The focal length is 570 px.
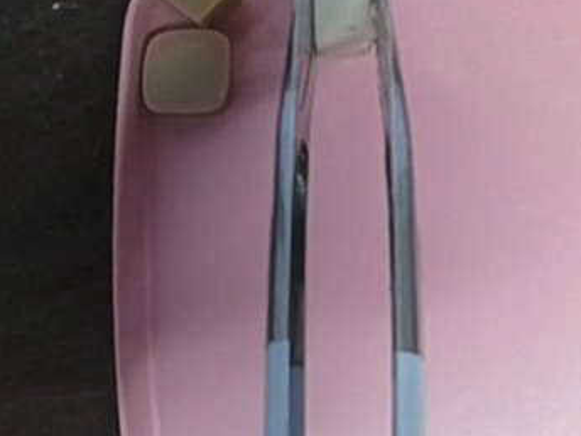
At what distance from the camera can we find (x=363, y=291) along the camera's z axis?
0.17 metres

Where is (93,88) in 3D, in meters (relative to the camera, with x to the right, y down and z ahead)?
(-0.068, -0.045, 0.185)

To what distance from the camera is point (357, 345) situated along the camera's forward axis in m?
0.17

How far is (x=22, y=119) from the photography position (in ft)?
0.62

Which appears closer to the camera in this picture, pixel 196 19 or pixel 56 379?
pixel 196 19

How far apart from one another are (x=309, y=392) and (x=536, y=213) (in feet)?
0.30

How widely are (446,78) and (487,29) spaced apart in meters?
0.02

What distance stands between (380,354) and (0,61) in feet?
0.56

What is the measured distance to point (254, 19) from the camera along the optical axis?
7.01 inches

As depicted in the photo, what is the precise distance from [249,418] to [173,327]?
0.04m

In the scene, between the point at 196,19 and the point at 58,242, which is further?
the point at 58,242

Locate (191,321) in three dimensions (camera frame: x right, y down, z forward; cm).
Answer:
(-3.2, 3.3, 17.8)

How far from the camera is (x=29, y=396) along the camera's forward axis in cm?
18.6

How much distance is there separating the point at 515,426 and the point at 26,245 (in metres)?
0.18

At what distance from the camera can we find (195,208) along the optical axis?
0.587 ft

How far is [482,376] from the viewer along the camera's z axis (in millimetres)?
168

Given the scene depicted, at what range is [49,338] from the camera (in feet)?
0.61

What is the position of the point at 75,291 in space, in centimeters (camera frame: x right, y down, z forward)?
(-7.4, 2.4, 18.4)

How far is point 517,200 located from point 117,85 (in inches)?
5.37

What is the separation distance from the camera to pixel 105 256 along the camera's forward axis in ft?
0.60
